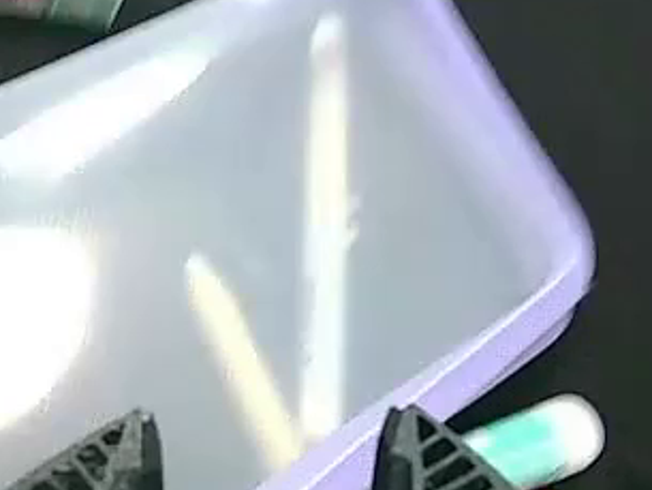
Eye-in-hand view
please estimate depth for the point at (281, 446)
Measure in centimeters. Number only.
23.8
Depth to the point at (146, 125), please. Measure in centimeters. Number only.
26.7
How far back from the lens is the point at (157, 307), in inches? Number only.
9.5
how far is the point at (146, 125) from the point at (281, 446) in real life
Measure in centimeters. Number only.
9.6
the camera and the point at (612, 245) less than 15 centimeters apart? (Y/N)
N
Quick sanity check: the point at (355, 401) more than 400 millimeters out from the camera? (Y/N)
N
